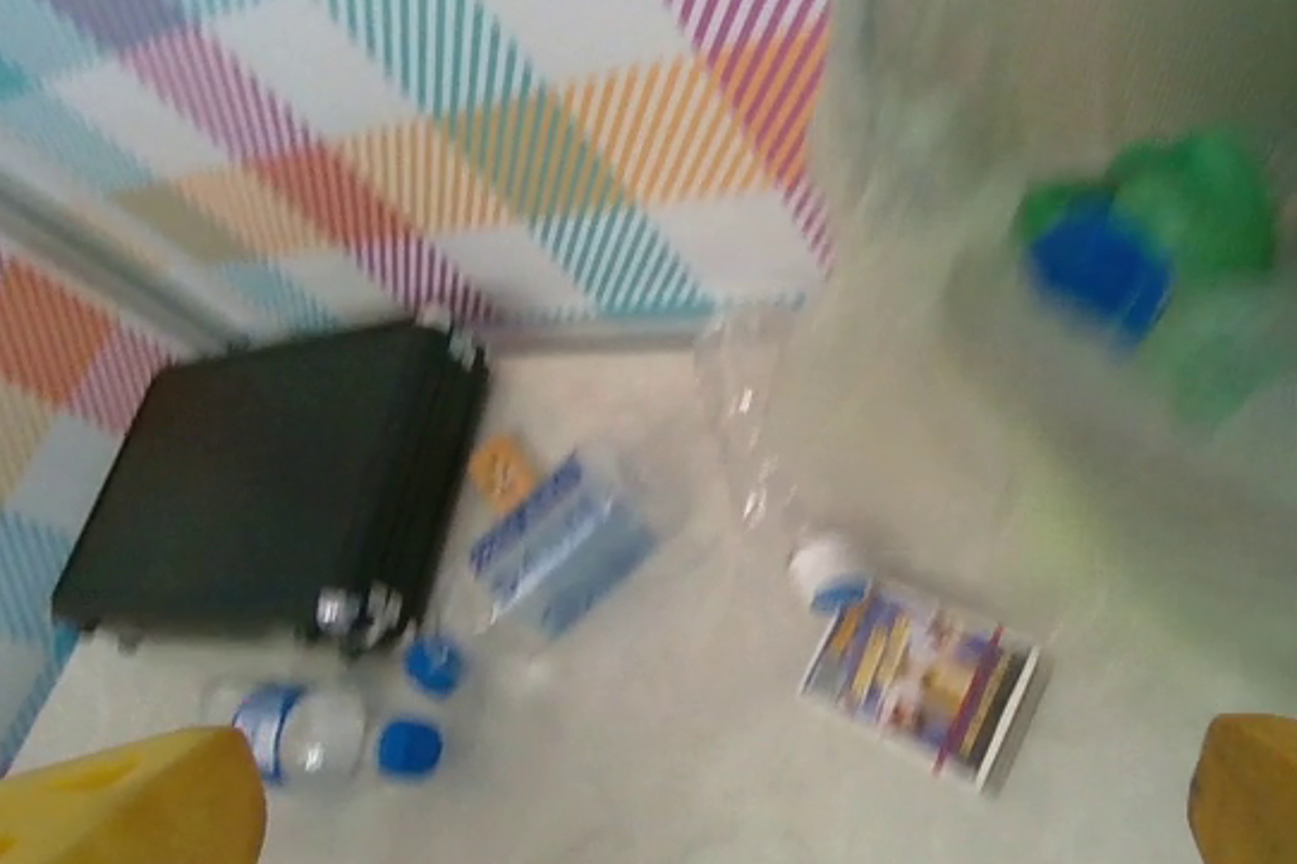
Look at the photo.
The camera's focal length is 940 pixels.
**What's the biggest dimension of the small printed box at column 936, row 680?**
about 8.7 centimetres

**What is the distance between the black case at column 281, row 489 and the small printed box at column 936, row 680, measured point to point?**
about 40.2 centimetres

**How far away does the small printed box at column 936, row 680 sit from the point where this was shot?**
about 38.0 centimetres

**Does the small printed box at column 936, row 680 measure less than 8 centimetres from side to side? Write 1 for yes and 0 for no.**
1

